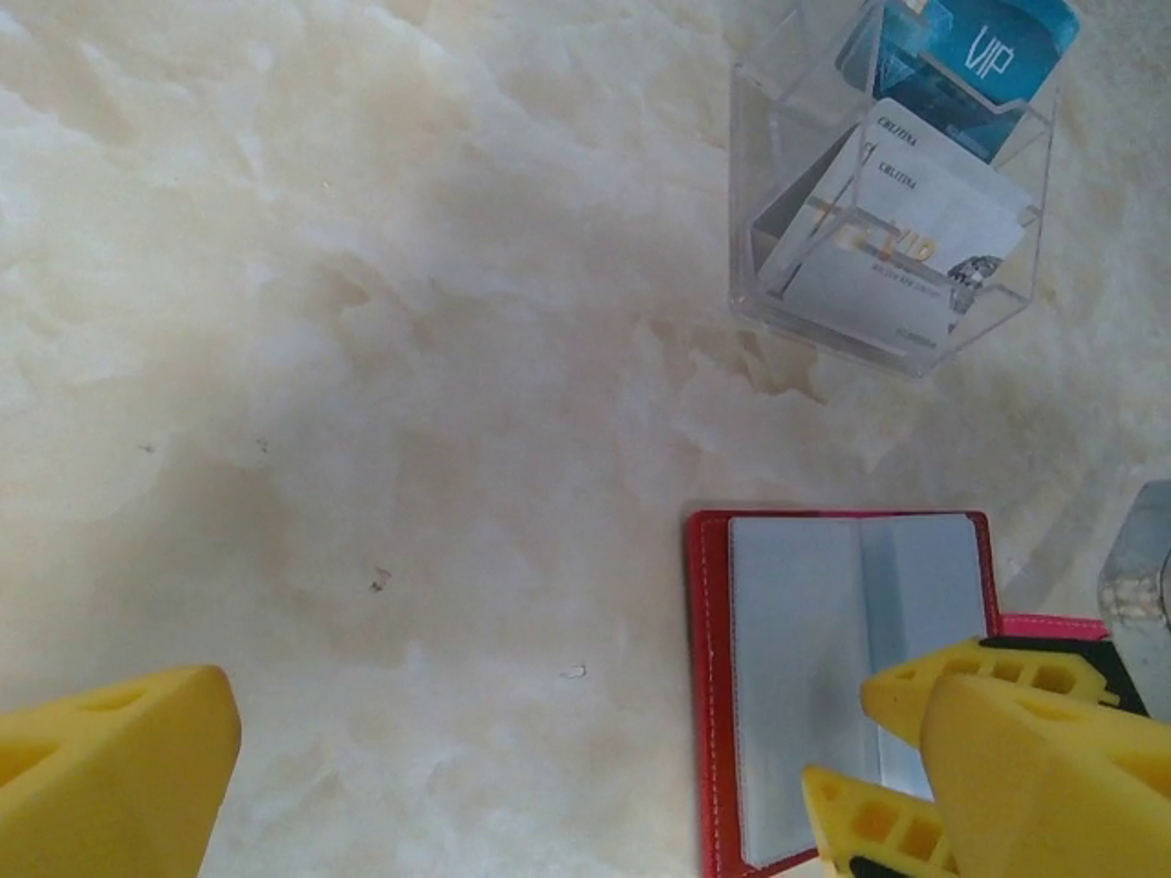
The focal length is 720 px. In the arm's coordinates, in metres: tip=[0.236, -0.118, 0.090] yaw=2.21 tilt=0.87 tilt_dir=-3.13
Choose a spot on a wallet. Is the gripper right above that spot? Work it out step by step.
Wallet: at (805, 639)
Where the gripper would land: (374, 662)
Offset right in the picture ≈ 0.131 m
Offset up in the picture ≈ 0.001 m
Picture right, in the arm's axes = (cos(yaw), sin(yaw)) = (cos(2.21), sin(2.21)) = (-0.597, 0.803)
Picture up, in the arm's axes = (-sin(yaw), cos(yaw)) = (-0.803, -0.597)
Move = offset right * picture right + offset up * picture up = 0.131 * (-0.597, 0.803) + 0.001 * (-0.803, -0.597) = (-0.079, 0.105) m
Goal = tip + move = (0.236, -0.118) + (-0.079, 0.105) = (0.157, -0.013) m
Length of the move = sqrt((-0.079)^2 + 0.105^2) = 0.131 m
Lined up (within 0.02 m)? 0.131 >= 0.02, so no
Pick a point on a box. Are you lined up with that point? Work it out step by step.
Box: at (771, 277)
Where the gripper would land: (374, 662)
Offset right in the picture ≈ 0.116 m
Offset up in the picture ≈ 0.114 m
Picture right, in the arm's axes = (cos(yaw), sin(yaw)) = (cos(2.21), sin(2.21)) = (-0.597, 0.803)
Picture up, in the arm's axes = (-sin(yaw), cos(yaw)) = (-0.803, -0.597)
Move = offset right * picture right + offset up * picture up = 0.116 * (-0.597, 0.803) + 0.114 * (-0.803, -0.597) = (-0.161, 0.025) m
Goal = tip + move = (0.236, -0.118) + (-0.161, 0.025) = (0.075, -0.093) m
Length of the move = sqrt((-0.161)^2 + 0.025^2) = 0.163 m
Lined up (within 0.02 m)? 0.163 >= 0.02, so no
